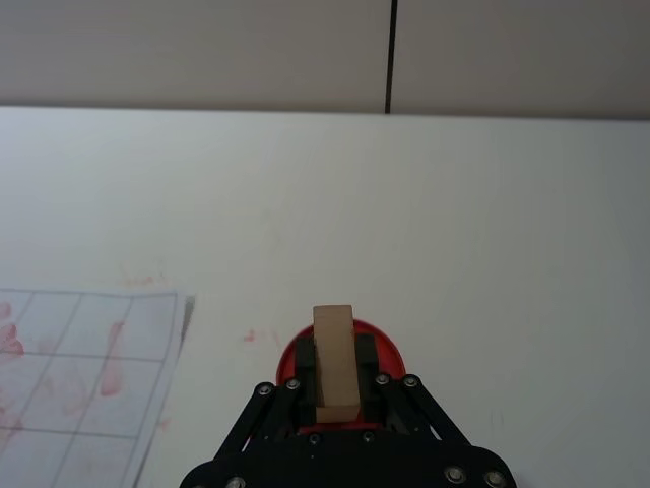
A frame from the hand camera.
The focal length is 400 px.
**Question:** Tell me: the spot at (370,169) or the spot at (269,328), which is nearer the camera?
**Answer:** Measured from the camera, the closer of the spot at (370,169) and the spot at (269,328) is the spot at (269,328).

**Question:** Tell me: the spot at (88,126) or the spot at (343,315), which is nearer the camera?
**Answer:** Measured from the camera, the closer of the spot at (88,126) and the spot at (343,315) is the spot at (343,315).

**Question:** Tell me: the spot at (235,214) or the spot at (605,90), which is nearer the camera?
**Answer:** Measured from the camera, the closer of the spot at (235,214) and the spot at (605,90) is the spot at (235,214).

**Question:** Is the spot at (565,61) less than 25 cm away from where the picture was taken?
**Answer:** no

